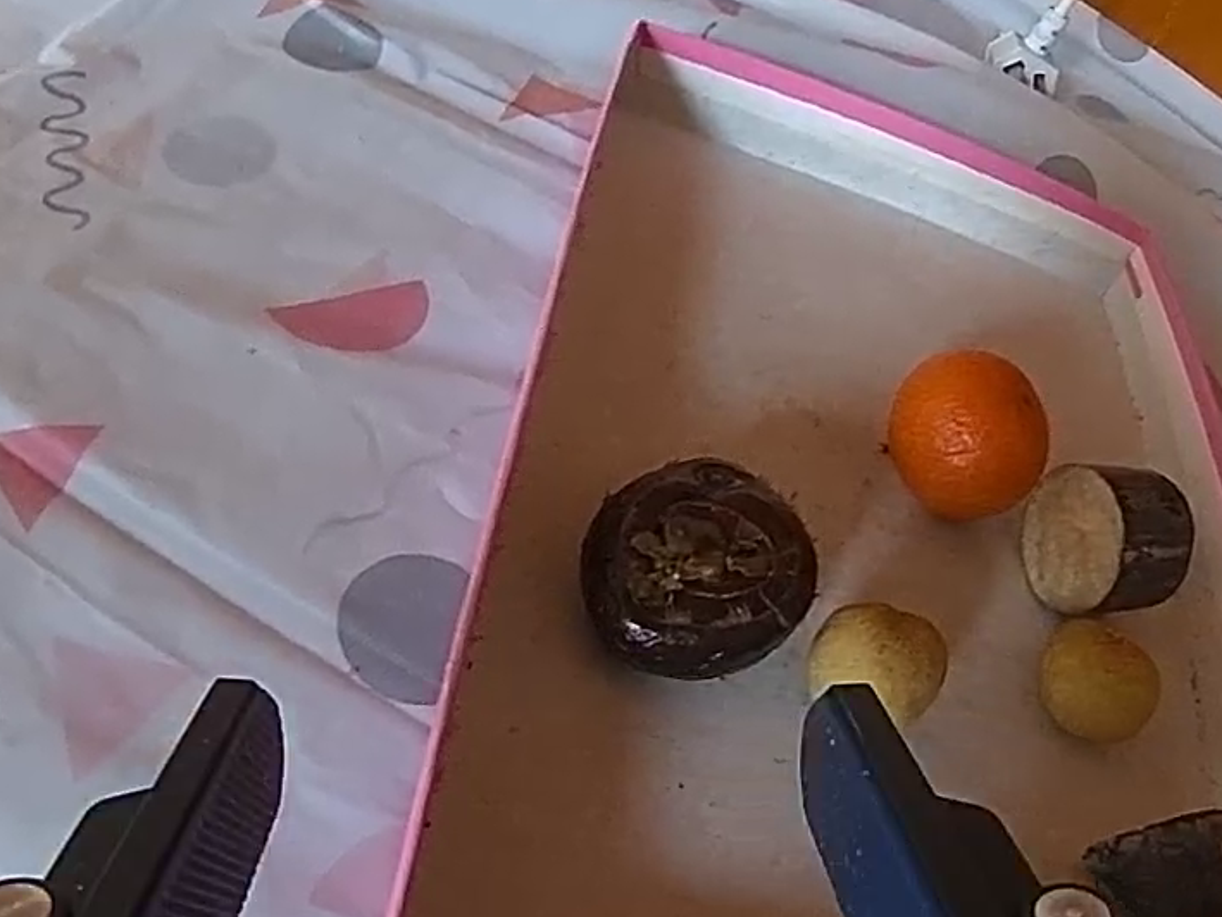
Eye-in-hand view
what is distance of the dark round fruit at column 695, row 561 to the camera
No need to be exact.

~19 centimeters

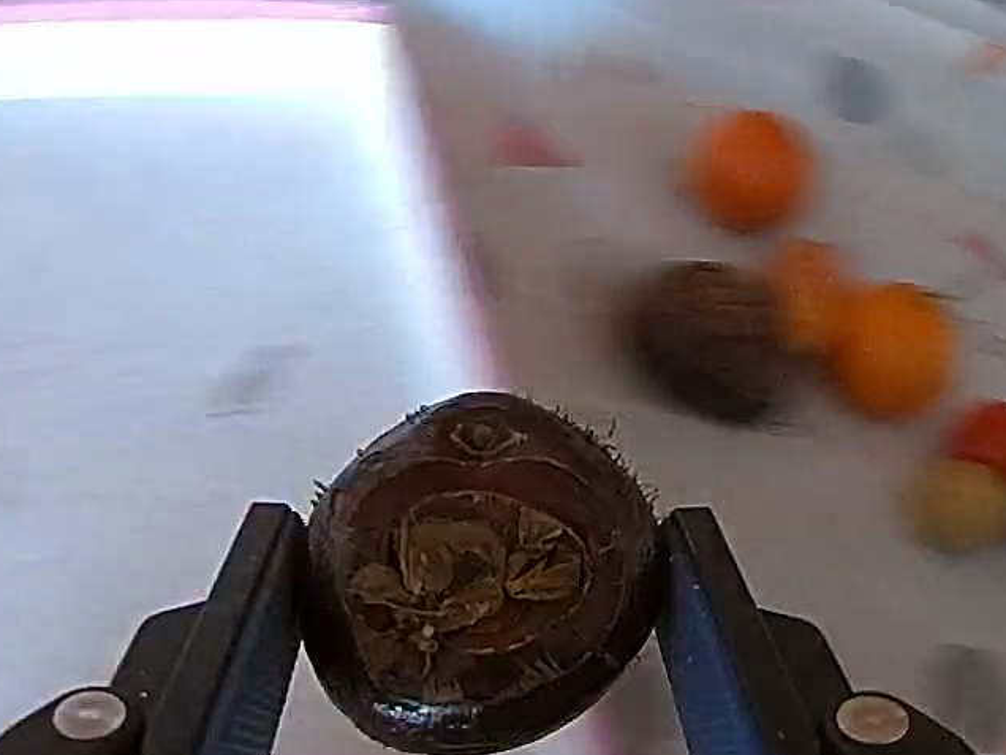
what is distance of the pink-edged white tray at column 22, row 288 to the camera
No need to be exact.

~22 centimeters

